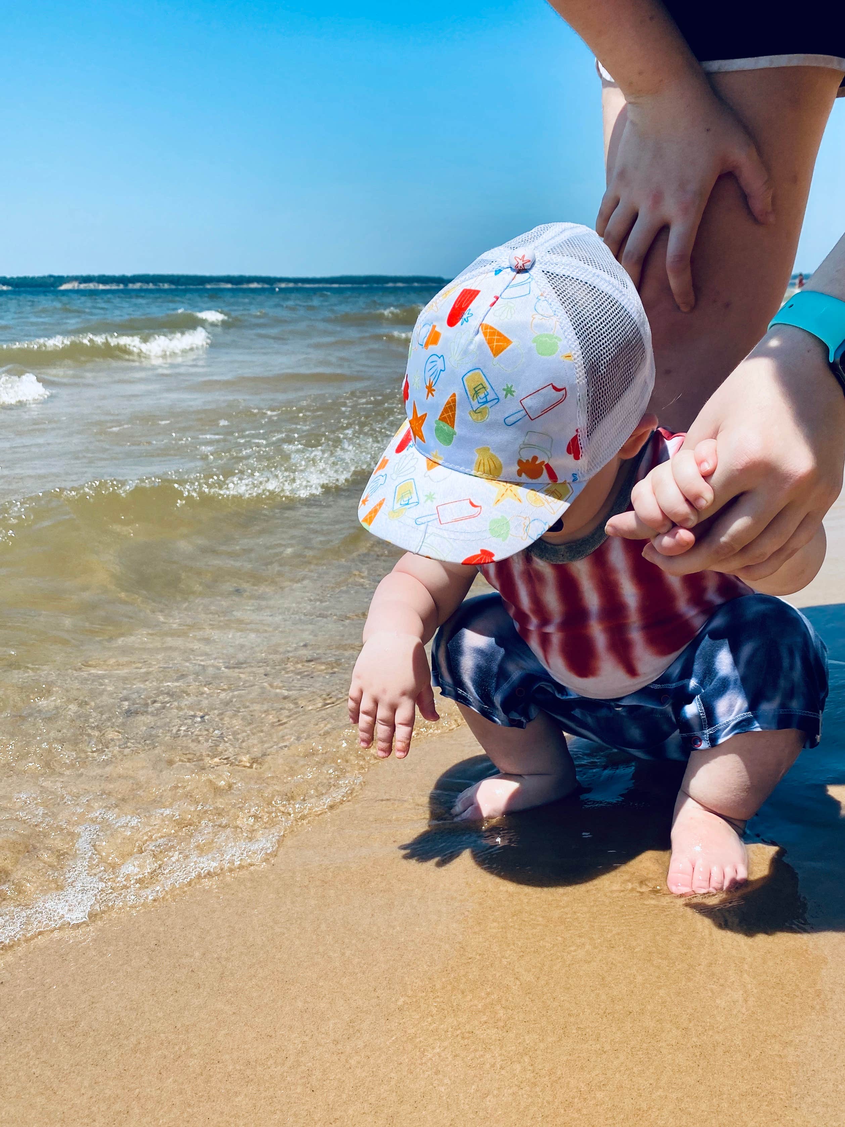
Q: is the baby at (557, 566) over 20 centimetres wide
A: yes
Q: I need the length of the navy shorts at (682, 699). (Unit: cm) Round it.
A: 25 centimetres
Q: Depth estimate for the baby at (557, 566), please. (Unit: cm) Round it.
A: 94 centimetres
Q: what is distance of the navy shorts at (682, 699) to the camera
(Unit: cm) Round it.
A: 93 centimetres
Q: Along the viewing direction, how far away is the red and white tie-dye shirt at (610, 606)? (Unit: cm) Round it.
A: 94 centimetres
